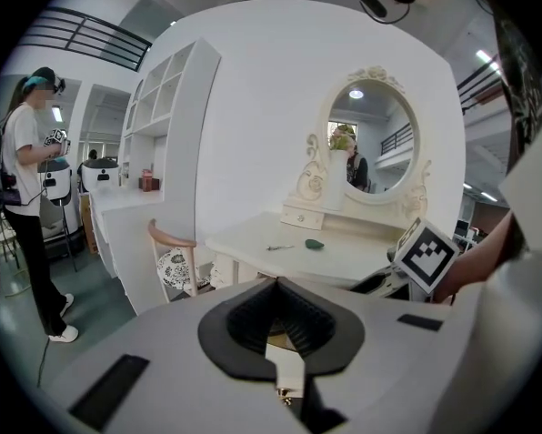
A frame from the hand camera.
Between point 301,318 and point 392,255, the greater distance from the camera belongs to point 392,255.
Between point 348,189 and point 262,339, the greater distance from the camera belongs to point 348,189.
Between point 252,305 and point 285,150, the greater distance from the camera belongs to point 285,150.
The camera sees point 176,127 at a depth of 63 cm.
